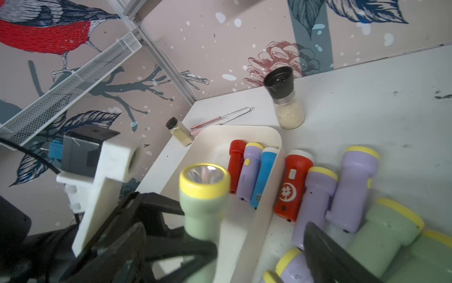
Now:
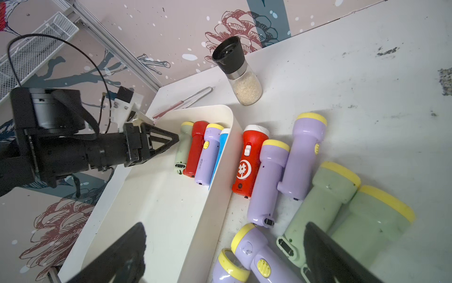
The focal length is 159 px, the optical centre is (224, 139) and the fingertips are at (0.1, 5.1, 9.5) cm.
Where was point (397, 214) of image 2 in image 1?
out of view
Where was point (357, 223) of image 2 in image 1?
[422, 269]
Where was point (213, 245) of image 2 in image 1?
[252, 264]
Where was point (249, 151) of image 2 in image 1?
[295, 175]
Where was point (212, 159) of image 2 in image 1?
[253, 176]
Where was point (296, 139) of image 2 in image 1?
[346, 170]
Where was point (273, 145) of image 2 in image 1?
[322, 173]
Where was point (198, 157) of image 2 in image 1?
[239, 173]
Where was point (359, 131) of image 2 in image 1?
[416, 171]
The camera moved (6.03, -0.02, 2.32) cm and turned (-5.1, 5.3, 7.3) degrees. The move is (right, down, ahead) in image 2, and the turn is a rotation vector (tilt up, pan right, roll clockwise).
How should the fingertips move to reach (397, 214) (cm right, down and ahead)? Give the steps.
Same point in image 1: out of view, so can't triangulate
Estimated depth ≈ 15.0 cm
Right of the camera ≈ 16.4 cm
Down from the camera ≈ 6.6 cm
Offset = (right, down, depth) − fingertips = (16.4, 6.6, 15.0) − (0.1, 5.1, 9.5) = (16.3, 1.5, 5.5) cm
Is that point where the fingertips would close? no
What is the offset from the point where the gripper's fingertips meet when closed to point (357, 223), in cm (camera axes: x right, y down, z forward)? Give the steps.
Same point in image 1: (422, 269)
Lens distortion: small
Without the rotation = (422, 269) rotated by (5.1, -5.3, -7.3) degrees = (391, 215)
Shift in x = 391 − 357 = 34 px
Pixels from centre = 391 − 224 = 167 px
Depth = (focal length × move right − pixels from centre × move ahead) / shift = (159 × 6.03 − 167 × 2.32) / 34 = (958.77 − 387.44) / 34 = 571.33 / 34 = 16.8 cm
Right of the camera ≈ 14.1 cm
Down from the camera ≈ 8.3 cm
Offset = (right, down, depth) − fingertips = (14.1, 8.3, 16.8) − (0.1, 5.1, 9.5) = (14.0, 3.2, 7.3) cm
Is that point where the fingertips would close? no
